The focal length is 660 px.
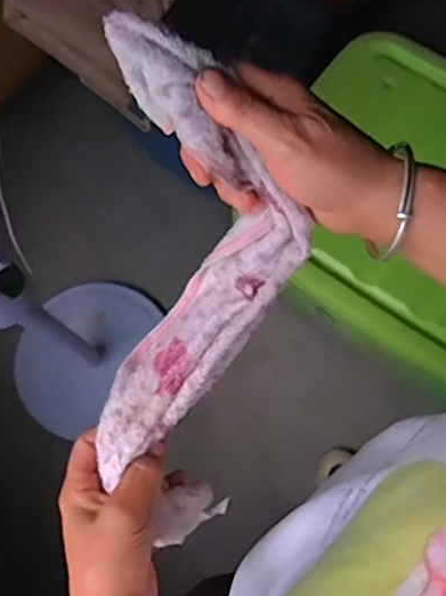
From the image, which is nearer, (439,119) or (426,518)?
(426,518)

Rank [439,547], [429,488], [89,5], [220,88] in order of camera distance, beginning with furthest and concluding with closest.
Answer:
1. [89,5]
2. [220,88]
3. [429,488]
4. [439,547]

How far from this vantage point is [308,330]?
50.21 inches

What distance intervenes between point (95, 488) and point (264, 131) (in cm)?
24.4

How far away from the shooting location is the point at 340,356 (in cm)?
127.7

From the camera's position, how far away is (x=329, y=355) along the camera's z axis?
128.0 centimetres

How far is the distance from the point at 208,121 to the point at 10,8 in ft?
3.058

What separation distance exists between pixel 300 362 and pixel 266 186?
3.098ft

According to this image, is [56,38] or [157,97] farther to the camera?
[56,38]

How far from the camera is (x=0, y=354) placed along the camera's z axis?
4.494ft

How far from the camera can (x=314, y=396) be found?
129.2 centimetres

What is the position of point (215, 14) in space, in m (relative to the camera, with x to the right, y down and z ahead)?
(-0.012, -0.456, 1.090)

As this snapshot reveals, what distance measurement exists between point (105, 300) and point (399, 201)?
109.5 centimetres

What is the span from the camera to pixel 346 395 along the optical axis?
128.2 centimetres

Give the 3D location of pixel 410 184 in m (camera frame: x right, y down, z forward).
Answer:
(0.099, -0.060, 0.348)

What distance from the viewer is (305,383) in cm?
128.9

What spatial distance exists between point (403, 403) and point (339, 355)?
15.4 centimetres

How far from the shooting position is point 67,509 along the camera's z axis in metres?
0.416

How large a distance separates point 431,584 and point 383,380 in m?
1.057

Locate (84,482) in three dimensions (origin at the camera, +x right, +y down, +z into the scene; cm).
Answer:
(-8.9, 11.9, 42.2)

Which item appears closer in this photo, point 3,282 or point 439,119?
point 3,282

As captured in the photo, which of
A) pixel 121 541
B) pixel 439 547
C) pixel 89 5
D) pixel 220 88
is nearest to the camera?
pixel 439 547

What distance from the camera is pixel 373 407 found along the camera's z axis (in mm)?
1275
